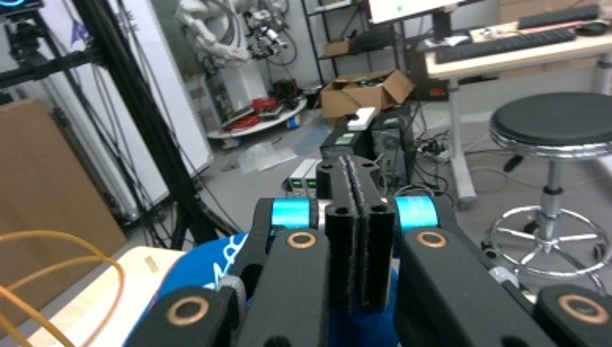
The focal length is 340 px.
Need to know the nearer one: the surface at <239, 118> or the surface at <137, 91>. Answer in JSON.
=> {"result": "surface at <137, 91>"}
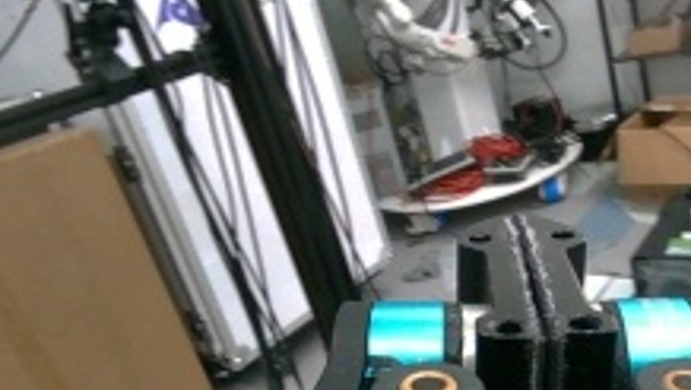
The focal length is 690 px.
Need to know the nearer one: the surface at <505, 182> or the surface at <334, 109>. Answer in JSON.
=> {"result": "surface at <334, 109>"}
